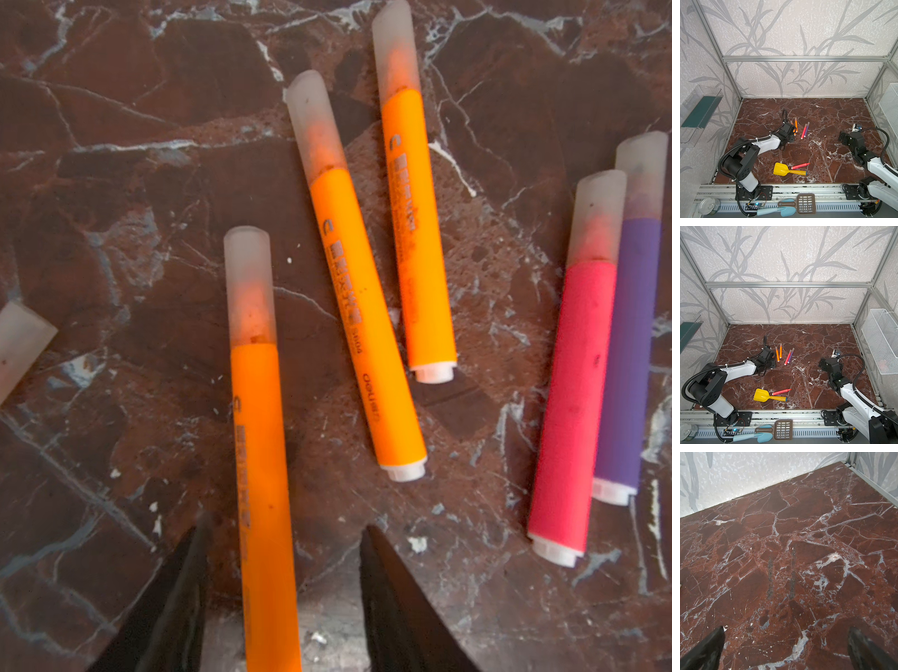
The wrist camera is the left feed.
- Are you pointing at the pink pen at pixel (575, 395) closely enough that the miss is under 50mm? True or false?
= False.
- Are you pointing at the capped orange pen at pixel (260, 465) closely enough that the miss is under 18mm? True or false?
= True.
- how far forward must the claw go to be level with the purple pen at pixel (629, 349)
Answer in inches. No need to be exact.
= 2
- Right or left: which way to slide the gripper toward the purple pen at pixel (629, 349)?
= right
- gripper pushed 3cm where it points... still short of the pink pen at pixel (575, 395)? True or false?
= True.
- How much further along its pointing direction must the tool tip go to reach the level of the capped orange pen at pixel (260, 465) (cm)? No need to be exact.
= 2
